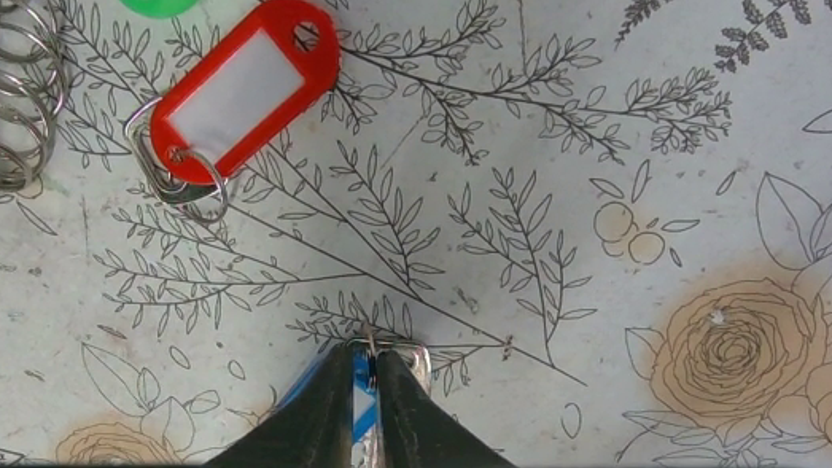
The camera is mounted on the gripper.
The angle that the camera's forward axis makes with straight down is 17°.
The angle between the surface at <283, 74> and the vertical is 87°.
